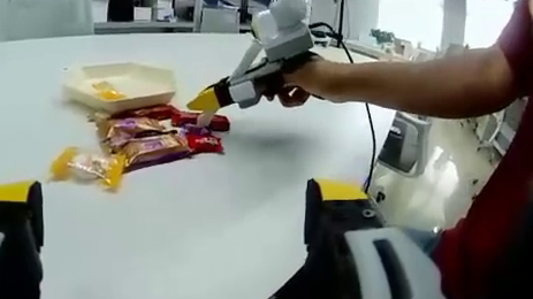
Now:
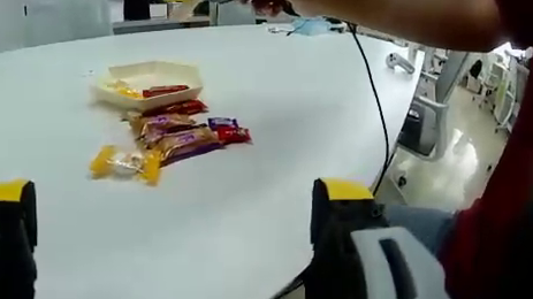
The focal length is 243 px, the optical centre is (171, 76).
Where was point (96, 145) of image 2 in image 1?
[59, 145]
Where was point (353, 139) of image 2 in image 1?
[332, 154]
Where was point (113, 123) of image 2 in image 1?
[80, 123]
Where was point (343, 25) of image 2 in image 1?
[327, 40]
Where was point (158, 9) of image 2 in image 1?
[142, 12]
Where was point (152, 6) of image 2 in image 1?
[137, 9]
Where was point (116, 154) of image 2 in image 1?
[78, 157]
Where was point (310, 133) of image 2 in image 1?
[286, 146]
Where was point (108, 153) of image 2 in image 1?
[70, 155]
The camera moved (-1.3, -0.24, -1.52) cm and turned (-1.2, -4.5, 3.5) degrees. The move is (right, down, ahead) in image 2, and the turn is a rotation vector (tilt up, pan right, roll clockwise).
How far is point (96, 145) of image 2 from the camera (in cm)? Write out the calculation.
Same point in image 1: (59, 145)
Lens distortion: too large to triangulate
Depth by eye ≈ 29.9 cm
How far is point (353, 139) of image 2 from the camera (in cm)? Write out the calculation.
Same point in image 1: (332, 154)
Lens distortion: too large to triangulate
Depth by eye ≈ 27.5 cm
